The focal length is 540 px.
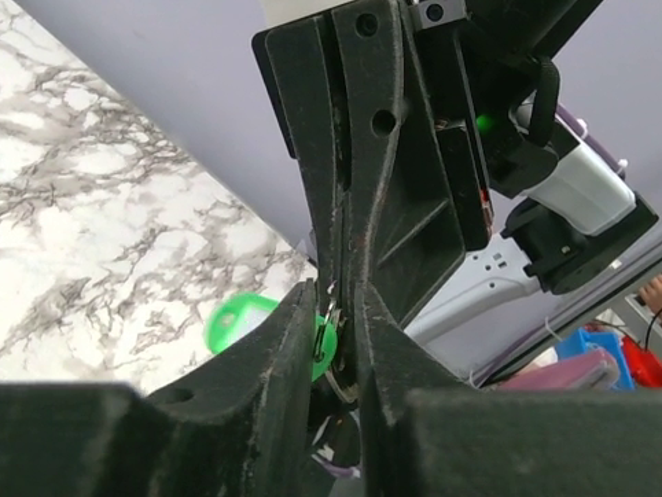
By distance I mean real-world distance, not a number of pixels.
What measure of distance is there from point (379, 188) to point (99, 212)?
0.591 metres

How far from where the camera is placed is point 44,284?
0.572 meters

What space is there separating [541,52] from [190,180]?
633mm

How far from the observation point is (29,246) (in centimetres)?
58.9

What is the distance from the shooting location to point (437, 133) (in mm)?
194

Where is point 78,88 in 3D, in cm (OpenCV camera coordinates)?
(-36.9, -23.5, 79.4)

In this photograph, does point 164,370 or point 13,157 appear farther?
point 13,157

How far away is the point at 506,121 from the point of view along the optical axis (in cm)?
28.7

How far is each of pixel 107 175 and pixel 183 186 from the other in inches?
4.34

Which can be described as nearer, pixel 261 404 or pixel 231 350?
pixel 261 404

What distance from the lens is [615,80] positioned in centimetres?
64.8

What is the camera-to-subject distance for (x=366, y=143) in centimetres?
17.2

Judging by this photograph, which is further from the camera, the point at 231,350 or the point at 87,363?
the point at 87,363

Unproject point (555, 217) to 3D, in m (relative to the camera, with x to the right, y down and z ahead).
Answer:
(0.217, -0.030, 0.508)

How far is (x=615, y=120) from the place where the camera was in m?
0.669

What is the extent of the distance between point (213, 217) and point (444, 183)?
0.637 m

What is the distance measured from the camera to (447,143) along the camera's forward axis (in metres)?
0.195

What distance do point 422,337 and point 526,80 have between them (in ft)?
1.099

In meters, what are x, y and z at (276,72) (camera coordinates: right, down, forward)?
(-0.019, -0.062, 0.187)

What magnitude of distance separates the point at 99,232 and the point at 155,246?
7.0cm

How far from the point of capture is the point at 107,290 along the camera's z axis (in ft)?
2.012

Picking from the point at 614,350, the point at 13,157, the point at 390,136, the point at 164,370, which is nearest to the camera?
the point at 390,136

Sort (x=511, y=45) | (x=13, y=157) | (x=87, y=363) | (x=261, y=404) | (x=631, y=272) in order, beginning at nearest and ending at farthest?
(x=261, y=404), (x=511, y=45), (x=87, y=363), (x=13, y=157), (x=631, y=272)
